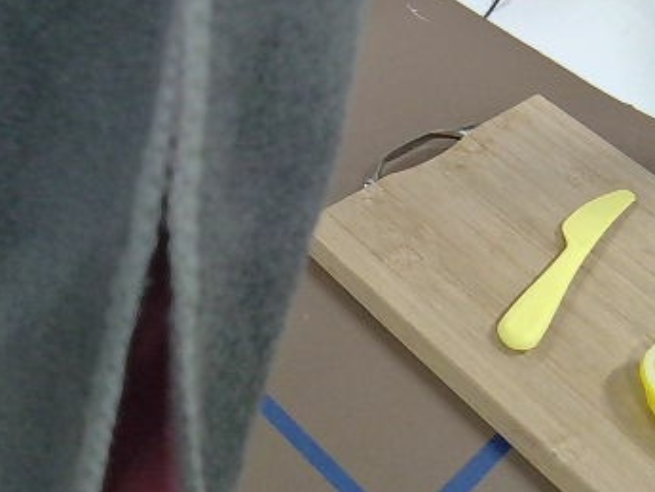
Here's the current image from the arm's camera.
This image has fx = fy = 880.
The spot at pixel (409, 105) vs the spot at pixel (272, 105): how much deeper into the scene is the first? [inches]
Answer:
Approx. 21.2 inches.
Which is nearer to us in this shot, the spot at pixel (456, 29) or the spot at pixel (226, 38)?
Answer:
The spot at pixel (226, 38).
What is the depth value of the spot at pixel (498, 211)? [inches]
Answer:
Approx. 21.2 inches.
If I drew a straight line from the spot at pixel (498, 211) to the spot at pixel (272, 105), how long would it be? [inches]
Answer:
Approx. 18.4 inches.
